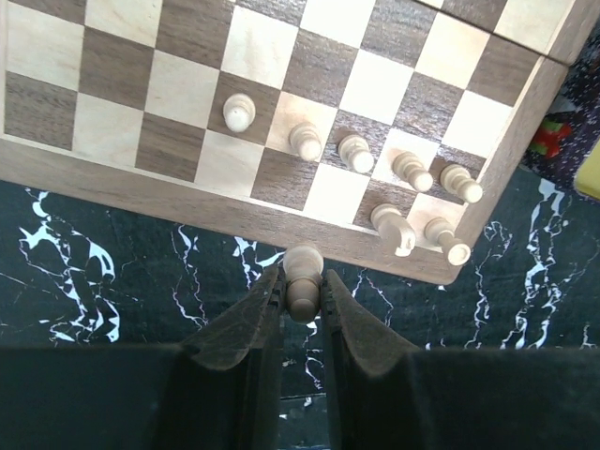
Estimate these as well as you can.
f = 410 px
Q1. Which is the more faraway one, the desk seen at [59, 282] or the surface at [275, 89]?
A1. The desk seen at [59, 282]

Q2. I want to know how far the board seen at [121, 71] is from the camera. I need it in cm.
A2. 19.1 cm

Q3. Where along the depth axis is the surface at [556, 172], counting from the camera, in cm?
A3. 21.7 cm

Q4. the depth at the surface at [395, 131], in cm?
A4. 21.6 cm

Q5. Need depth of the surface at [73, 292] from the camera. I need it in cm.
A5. 26.6 cm

